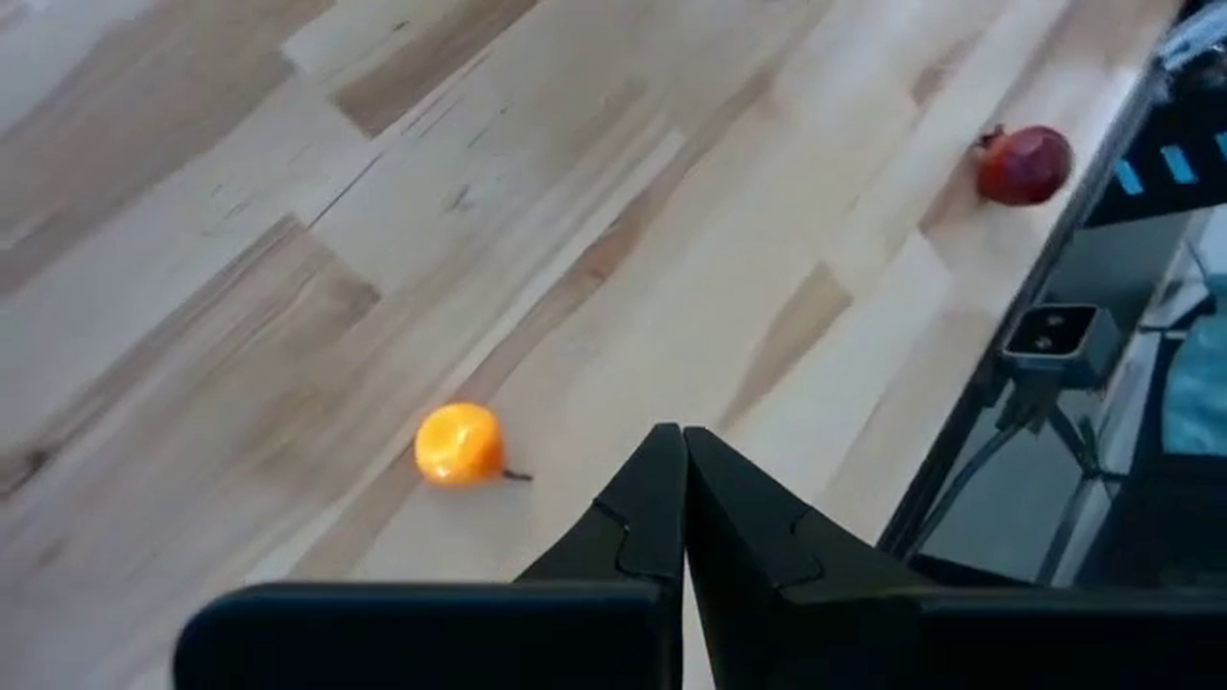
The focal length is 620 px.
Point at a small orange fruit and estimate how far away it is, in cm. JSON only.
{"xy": [457, 443], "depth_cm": 22.0}
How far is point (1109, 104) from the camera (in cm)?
46.0
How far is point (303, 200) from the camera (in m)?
0.223
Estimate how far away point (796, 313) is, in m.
0.323
